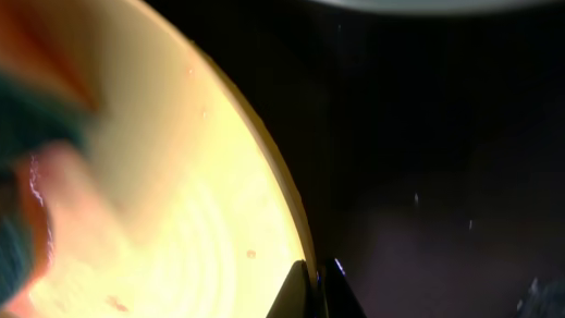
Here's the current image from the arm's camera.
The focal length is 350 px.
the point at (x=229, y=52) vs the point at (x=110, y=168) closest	point at (x=229, y=52)
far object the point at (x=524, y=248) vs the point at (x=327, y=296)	point at (x=524, y=248)
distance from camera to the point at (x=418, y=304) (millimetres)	122
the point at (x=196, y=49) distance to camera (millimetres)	107
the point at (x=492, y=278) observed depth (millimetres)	111
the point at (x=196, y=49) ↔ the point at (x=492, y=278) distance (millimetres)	118
